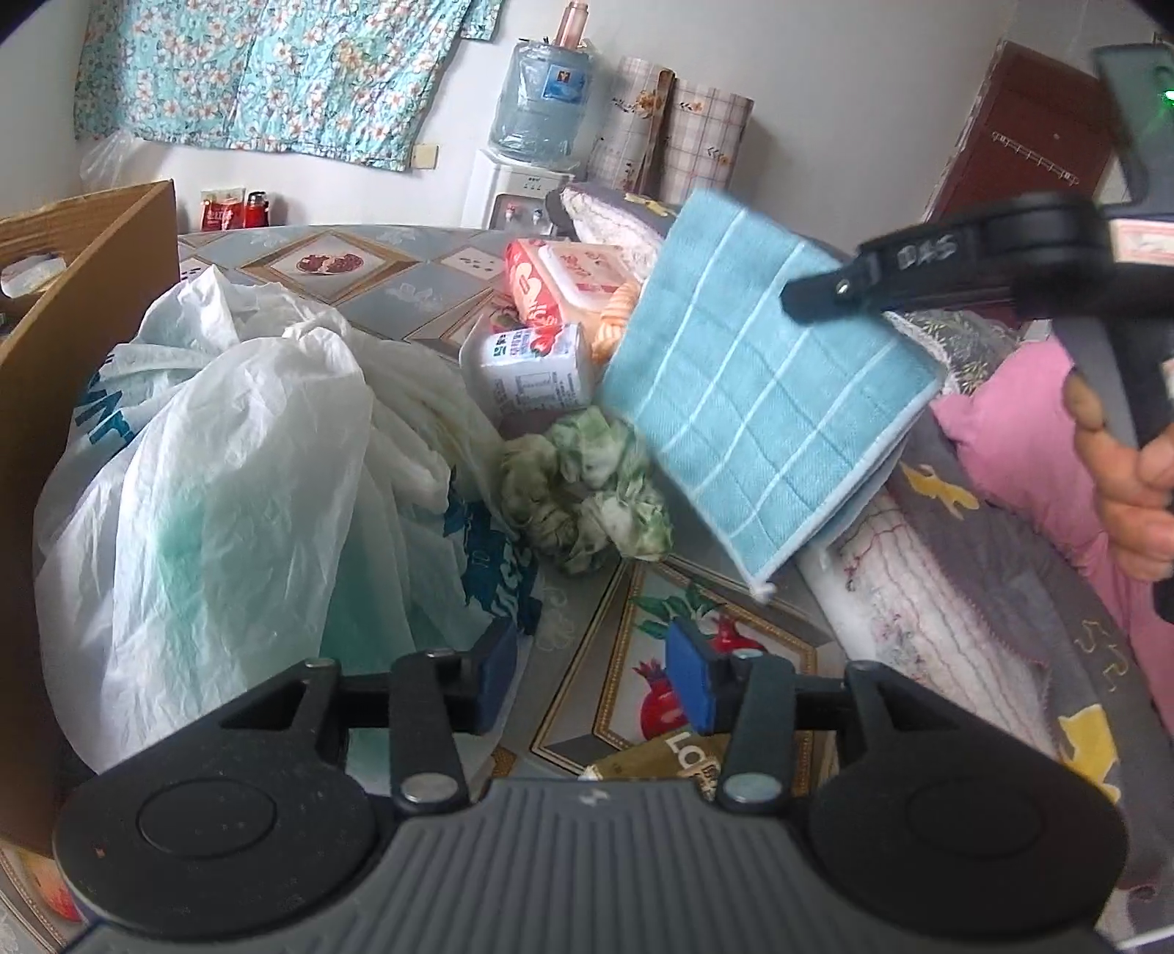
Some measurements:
(1) Is the green scrunchie more than 6 inches in width?
Solution: No.
(2) What's the range from the camera to the white plastic bag located at (234,461)?
Solution: Roughly 5.0 inches.
(3) Give the depth of the green scrunchie relative to the camera.
Solution: Roughly 10.4 inches.
